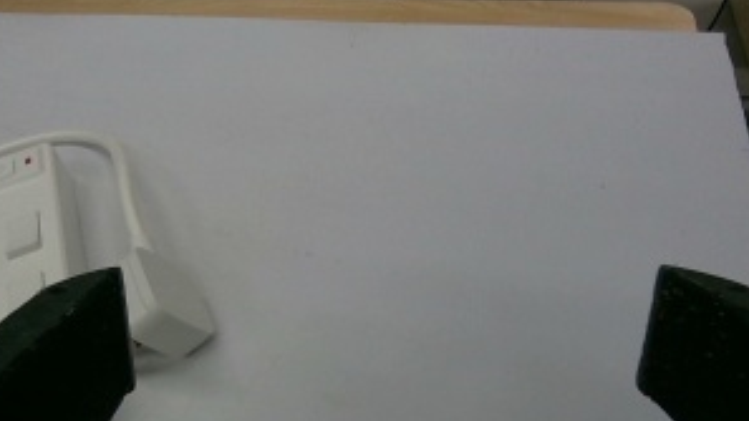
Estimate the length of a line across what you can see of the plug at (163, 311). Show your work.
Actual size ≈ 4.3 cm
Endpoints: (130, 253), (188, 354)
Size in pixels = sqrt((188 - 130)^2 + (354 - 253)^2) = 116 px
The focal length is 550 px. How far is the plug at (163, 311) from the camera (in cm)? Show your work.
Distance from the camera = focal length * actual size / size in pixels = 550 * 4.3 / 116 = 20.4 cm
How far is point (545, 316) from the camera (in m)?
0.21
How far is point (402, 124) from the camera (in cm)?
30.7
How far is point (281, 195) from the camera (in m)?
0.28
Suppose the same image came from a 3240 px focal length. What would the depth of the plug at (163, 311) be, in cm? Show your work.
Distance from the camera = focal length * actual size / size in pixels = 3240 * 4.3 / 116 = 120.1 cm
